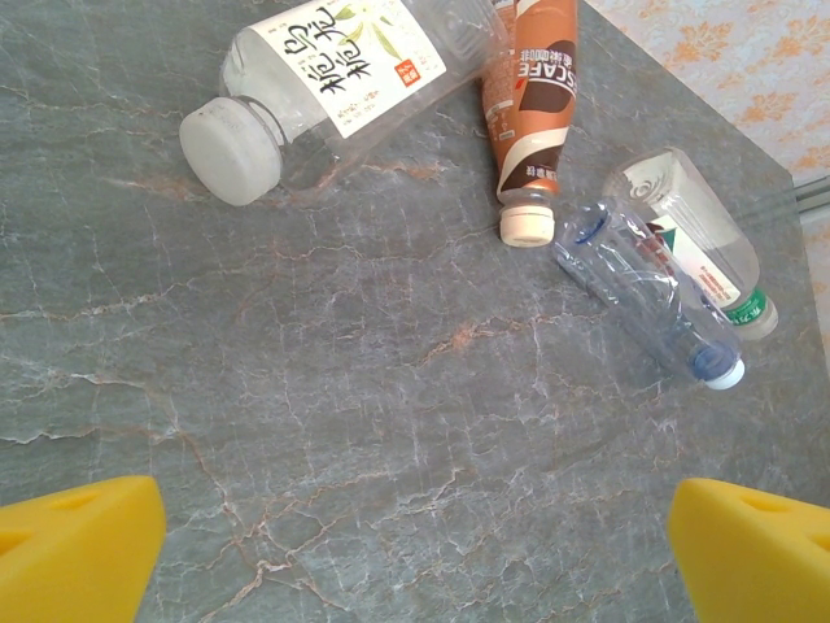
(1) The white-labelled bottle located at <681, 208> is not as close as the cream cap located at <528, 226> to which side edge of the photo, left or right?
Solution: left
(2) Working left-to-right across the frame, which of the white-labelled bottle located at <681, 208> and the cream cap located at <528, 226> gets handled last, the white-labelled bottle located at <681, 208> or the cream cap located at <528, 226>?
Solution: the white-labelled bottle
